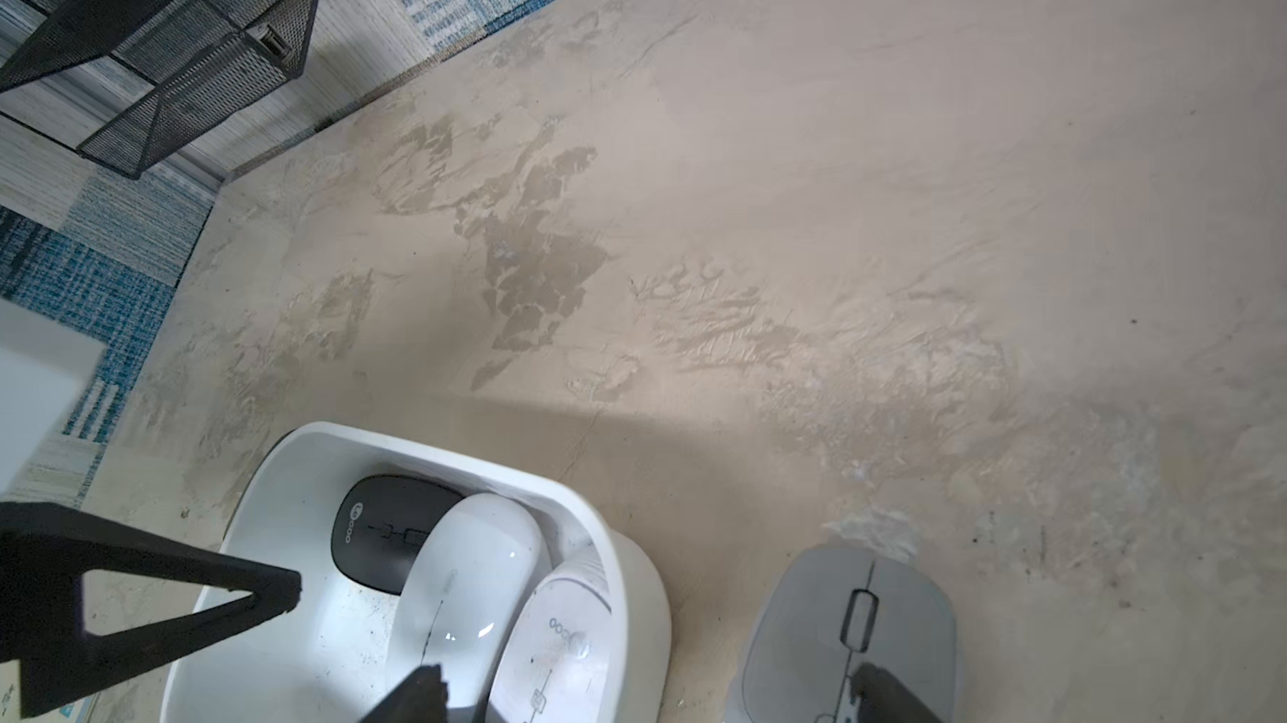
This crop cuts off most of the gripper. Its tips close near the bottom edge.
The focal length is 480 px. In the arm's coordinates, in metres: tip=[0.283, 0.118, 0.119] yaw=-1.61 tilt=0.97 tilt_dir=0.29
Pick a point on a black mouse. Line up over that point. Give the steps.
Black mouse: at (392, 510)
Where the gripper would land: (746, 688)
Error right in the image: about -0.194 m
Error up in the image: about 0.075 m
Image right, in the arm's axes = (cos(yaw), sin(yaw)) = (cos(-1.61), sin(-1.61)) = (-0.039, -0.999)
Image up, in the arm's axes = (-sin(yaw), cos(yaw)) = (0.999, -0.039)
Move = error right * image right + error up * image up = -0.194 * (-0.039, -0.999) + 0.075 * (0.999, -0.039) = (0.082, 0.191) m
New position = tip + move = (0.283, 0.118) + (0.082, 0.191) = (0.365, 0.309) m
Distance to move = sqrt(0.082^2 + 0.191^2) = 0.208 m
Lined up to begin with (within 0.02 m)? 0.208 >= 0.02, so no
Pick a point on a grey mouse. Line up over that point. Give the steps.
Grey mouse: at (850, 609)
Where the gripper would land: (746, 688)
Error right in the image: about 0.033 m
Error up in the image: about 0.021 m
Image right, in the arm's axes = (cos(yaw), sin(yaw)) = (cos(-1.61), sin(-1.61)) = (-0.039, -0.999)
Image up, in the arm's axes = (-sin(yaw), cos(yaw)) = (0.999, -0.039)
Move = error right * image right + error up * image up = 0.033 * (-0.039, -0.999) + 0.021 * (0.999, -0.039) = (0.020, -0.034) m
New position = tip + move = (0.283, 0.118) + (0.020, -0.034) = (0.303, 0.084) m
Distance to move = sqrt(0.020^2 + (-0.034)^2) = 0.039 m
Lined up to begin with (within 0.02 m)? 0.039 >= 0.02, so no
